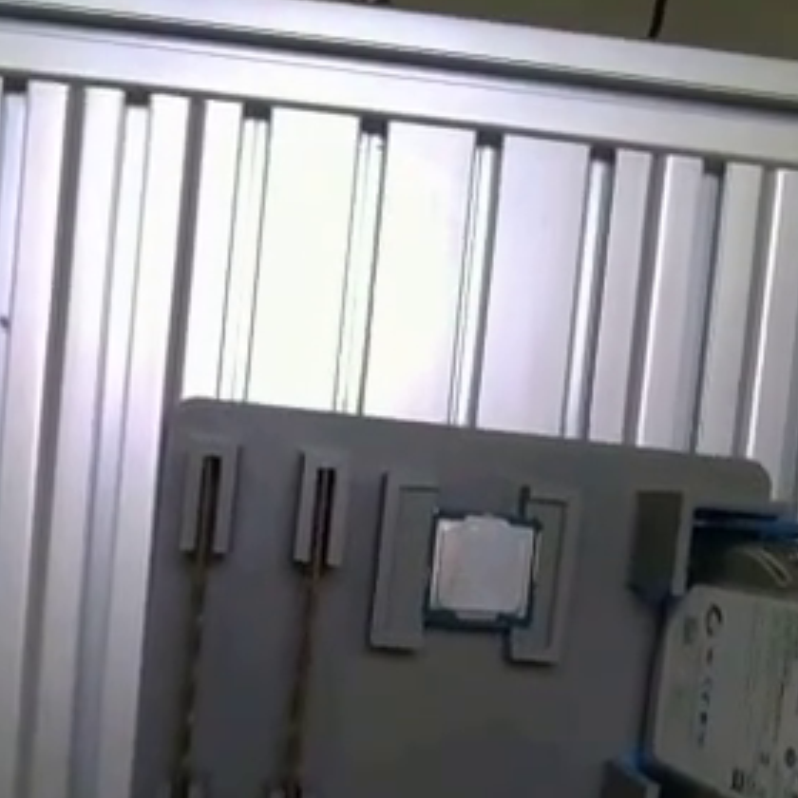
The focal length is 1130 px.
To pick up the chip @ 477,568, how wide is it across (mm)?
34 mm

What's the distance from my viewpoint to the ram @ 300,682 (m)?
0.373 m

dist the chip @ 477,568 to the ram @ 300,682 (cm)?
6.9 cm

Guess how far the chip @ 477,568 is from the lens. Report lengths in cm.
36.7 cm

